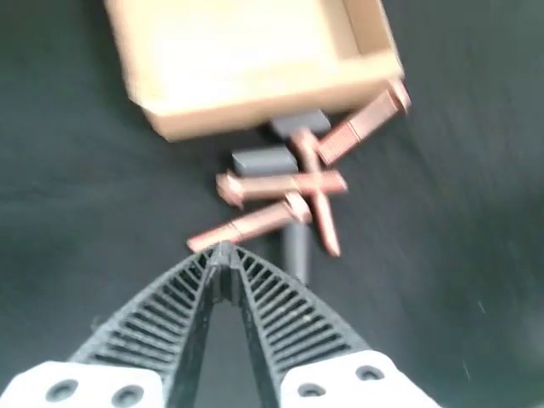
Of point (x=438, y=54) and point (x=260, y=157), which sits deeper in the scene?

Point (x=438, y=54)

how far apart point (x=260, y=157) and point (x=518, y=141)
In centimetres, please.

Approximately 18.4 cm

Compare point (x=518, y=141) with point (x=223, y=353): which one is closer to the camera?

Point (x=223, y=353)

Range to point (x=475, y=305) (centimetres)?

Approximately 24.9 cm

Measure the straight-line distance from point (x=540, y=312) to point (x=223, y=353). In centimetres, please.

Approximately 20.2 cm

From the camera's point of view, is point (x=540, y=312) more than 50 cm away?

No

